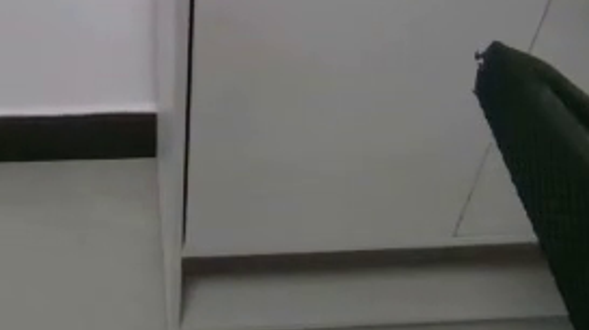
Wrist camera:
The distance from the camera to pixel (180, 76) is 0.429 m.
The distance from the camera to pixel (419, 294) is 0.711 m.
The distance from the camera to pixel (313, 242) is 0.583 m.
The distance from the camera to pixel (458, 145) is 0.536 m.
The distance from the camera to pixel (486, 305) is 0.734 m.
